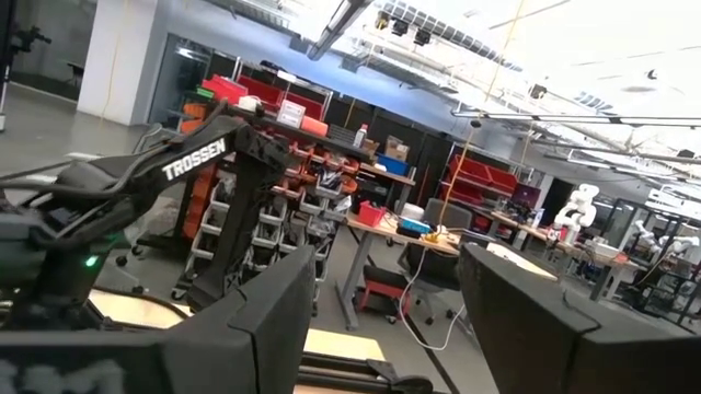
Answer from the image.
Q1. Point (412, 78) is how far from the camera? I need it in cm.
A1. 523.2 cm

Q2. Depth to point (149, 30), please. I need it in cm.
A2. 472.3 cm

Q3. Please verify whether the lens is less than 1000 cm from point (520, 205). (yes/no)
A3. yes

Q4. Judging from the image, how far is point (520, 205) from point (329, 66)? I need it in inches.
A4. 130.6 in

